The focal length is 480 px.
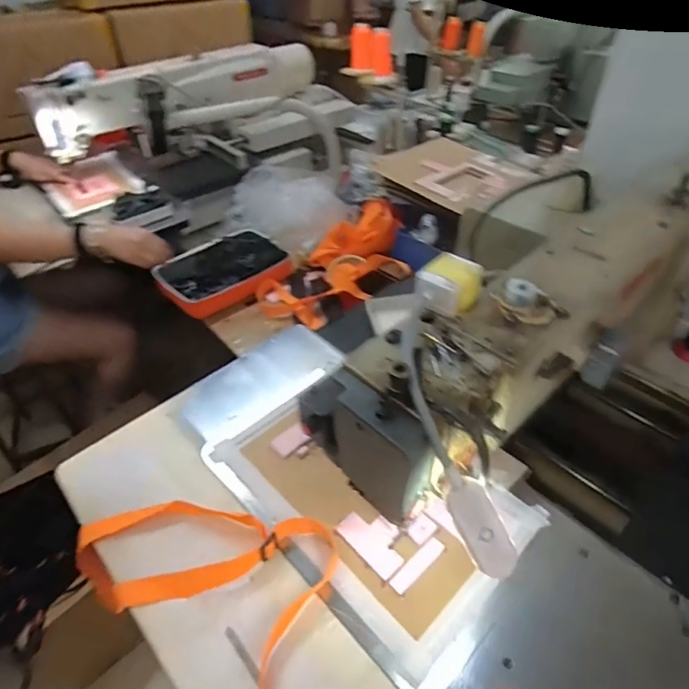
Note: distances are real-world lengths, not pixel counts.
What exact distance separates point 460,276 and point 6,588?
110.2cm

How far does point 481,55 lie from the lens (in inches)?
73.71

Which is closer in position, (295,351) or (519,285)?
(519,285)

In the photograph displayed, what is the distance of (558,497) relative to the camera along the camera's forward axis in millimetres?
627

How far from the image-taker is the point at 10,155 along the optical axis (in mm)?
1314

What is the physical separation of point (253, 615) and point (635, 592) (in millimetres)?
394

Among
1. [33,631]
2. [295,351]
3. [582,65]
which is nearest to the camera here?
[295,351]

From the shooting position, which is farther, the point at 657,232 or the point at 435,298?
the point at 657,232

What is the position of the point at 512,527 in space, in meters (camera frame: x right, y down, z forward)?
(0.190, 0.206, 0.541)

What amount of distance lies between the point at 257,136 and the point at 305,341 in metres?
0.964

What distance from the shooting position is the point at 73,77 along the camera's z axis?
3.834 feet

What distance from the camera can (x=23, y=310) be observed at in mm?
1258

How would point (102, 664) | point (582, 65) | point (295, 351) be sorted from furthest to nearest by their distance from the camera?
point (582, 65)
point (102, 664)
point (295, 351)

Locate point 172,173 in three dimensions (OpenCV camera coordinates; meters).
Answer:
(-0.533, -0.530, 1.486)

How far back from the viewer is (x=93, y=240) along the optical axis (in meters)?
0.954

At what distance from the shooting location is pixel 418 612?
0.480 meters

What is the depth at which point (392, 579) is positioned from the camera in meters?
0.505

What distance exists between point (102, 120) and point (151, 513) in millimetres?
1120

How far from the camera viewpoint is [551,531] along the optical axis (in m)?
0.536

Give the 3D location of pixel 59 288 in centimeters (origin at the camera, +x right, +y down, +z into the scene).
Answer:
(-77.6, -15.1, 130.5)

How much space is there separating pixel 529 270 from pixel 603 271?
0.238 ft

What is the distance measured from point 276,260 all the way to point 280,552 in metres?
0.688

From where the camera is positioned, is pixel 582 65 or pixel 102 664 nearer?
pixel 102 664
